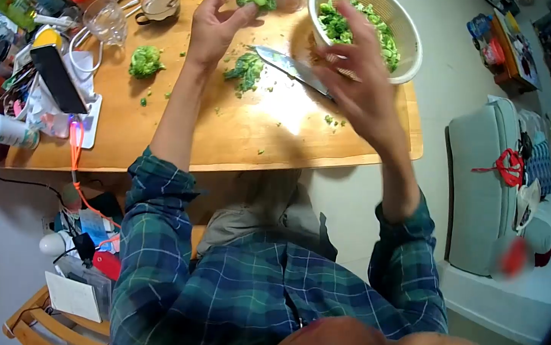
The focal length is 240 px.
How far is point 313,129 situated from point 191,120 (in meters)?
0.209

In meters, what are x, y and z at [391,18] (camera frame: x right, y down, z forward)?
(0.273, -0.321, 0.388)

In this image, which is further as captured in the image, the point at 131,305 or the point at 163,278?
the point at 163,278

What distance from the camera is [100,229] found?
0.578m

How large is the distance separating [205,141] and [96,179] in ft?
2.874

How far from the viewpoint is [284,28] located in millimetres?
403

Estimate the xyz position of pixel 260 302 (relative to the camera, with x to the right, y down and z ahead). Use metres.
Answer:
(-0.014, 0.174, 0.280)

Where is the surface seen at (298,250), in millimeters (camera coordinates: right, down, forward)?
(48, 155, 448)

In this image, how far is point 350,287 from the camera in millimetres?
333

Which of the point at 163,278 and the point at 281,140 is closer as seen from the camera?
the point at 163,278

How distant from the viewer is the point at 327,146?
1.362ft

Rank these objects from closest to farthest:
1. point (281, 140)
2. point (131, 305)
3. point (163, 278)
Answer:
point (131, 305), point (163, 278), point (281, 140)

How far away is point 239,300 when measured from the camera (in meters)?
0.267

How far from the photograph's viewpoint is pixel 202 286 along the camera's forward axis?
27.0 centimetres

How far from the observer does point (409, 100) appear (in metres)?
0.445

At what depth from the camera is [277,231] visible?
0.547m

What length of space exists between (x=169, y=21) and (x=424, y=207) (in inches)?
22.41

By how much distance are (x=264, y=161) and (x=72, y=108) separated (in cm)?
36.9

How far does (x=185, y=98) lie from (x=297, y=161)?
21.4 centimetres

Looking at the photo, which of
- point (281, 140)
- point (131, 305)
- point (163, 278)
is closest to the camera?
point (131, 305)

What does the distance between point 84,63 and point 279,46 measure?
0.390 meters

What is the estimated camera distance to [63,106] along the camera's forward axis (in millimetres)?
286
